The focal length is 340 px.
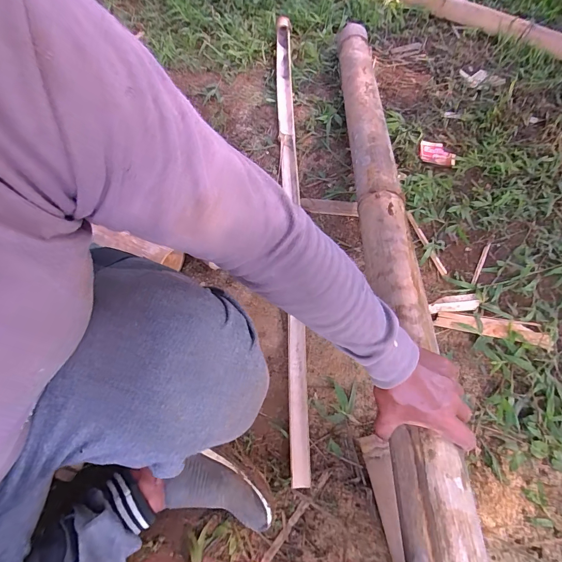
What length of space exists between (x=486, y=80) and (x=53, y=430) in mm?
1265

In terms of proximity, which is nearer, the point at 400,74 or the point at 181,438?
the point at 181,438

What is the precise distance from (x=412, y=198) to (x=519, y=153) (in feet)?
1.10

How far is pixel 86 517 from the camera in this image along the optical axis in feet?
1.44

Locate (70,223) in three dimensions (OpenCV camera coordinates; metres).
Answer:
(-0.122, -0.034, 0.202)

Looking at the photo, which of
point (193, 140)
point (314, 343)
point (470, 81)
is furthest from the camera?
point (470, 81)

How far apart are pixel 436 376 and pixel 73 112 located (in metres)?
0.42

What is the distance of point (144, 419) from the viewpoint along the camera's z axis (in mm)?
234

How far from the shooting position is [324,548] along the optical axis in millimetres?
527

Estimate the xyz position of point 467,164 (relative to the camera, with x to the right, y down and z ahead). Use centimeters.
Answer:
(46.6, -29.0, 82.5)

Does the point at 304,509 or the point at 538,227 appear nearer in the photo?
the point at 304,509

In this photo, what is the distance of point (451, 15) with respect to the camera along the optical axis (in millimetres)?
1134

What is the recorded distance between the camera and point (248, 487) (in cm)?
47.9

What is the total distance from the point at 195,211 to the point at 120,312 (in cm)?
10.4

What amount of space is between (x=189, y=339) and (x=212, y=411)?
52 mm

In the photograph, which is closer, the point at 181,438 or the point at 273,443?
the point at 181,438

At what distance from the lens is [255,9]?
3.833 ft

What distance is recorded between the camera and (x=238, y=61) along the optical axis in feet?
3.35

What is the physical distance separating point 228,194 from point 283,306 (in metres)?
0.16

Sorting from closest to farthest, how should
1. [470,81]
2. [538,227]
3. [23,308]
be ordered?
[23,308] → [538,227] → [470,81]

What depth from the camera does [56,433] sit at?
29.6 cm

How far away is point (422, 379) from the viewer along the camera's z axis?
1.332 feet

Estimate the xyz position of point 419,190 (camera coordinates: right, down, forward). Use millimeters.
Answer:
(324, -213, 778)
